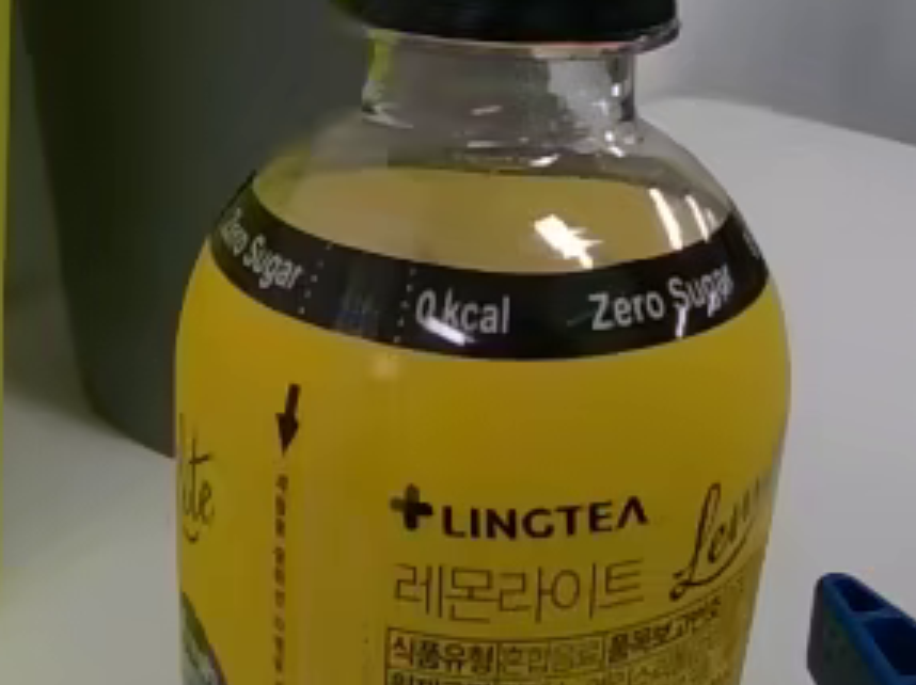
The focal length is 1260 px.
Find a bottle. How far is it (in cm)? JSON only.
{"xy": [475, 446], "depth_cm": 10.2}
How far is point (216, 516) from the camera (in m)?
0.119
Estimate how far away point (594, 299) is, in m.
0.104
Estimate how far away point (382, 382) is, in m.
0.104
